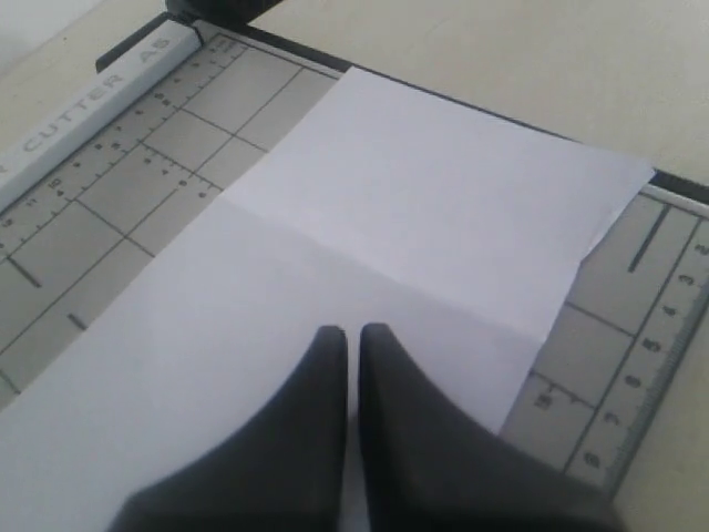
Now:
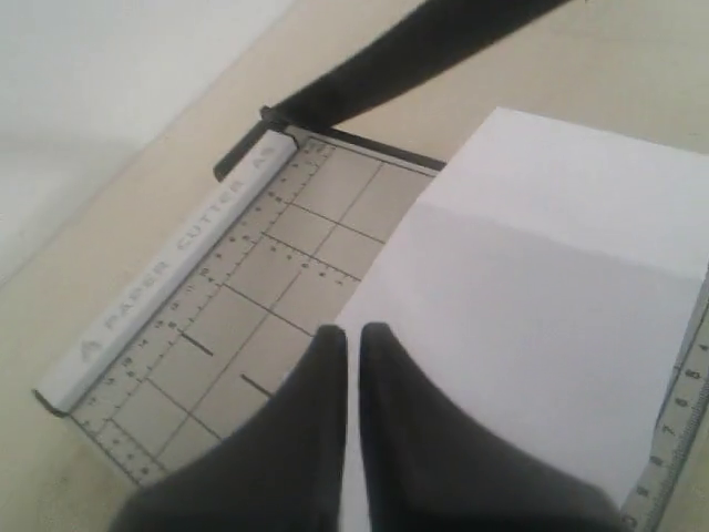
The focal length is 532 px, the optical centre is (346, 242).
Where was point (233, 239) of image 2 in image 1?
[99, 147]
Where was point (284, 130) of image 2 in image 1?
[189, 23]
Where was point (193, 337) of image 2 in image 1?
[20, 263]
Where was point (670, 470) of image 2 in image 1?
[612, 477]
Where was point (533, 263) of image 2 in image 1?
[465, 196]
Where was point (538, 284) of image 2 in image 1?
[469, 222]
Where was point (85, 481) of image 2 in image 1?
out of view
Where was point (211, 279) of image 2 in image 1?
[60, 193]
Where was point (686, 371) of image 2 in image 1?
[643, 342]
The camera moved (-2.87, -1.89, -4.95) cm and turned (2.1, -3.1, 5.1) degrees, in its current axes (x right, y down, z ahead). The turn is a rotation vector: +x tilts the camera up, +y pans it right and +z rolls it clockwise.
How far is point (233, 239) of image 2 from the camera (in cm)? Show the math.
In image 1: (99, 147)
Lens distortion: small
With the camera's turn undone = (99, 147) rotated by (-2.1, 3.1, -5.1) degrees = (128, 189)
Parallax in x = 128 - 233 = -105 px
Pixels from centre = 128 - 346 = -218 px
Depth = (focal length × move right - pixels from centre × move ahead) / parallax = (532 × (-2.87) - (-218) × (-4.95)) / (-105) = (-1526.84 - 1079.1) / (-105) = -2605.94 / (-105) = 24.8 cm
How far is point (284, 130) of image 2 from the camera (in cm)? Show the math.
In image 1: (189, 23)
Lens distortion: small
With the camera's turn undone = (189, 23) rotated by (-2.1, 3.1, -5.1) degrees = (204, 62)
Parallax in x = 204 - 284 = -80 px
Pixels from centre = 204 - 346 = -142 px
Depth = (focal length × move right - pixels from centre × move ahead) / parallax = (532 × (-2.87) - (-142) × (-4.95)) / (-80) = (-1526.84 - 702.9) / (-80) = -2229.74 / (-80) = 27.9 cm
